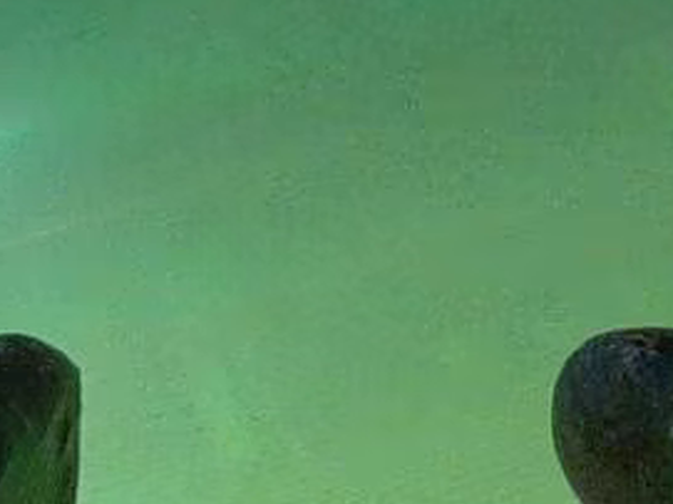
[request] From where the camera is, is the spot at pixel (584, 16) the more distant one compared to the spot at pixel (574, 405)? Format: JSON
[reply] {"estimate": true}
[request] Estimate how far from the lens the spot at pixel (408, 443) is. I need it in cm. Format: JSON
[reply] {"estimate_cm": 23.9}
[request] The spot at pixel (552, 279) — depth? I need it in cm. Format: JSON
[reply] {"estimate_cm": 27.6}
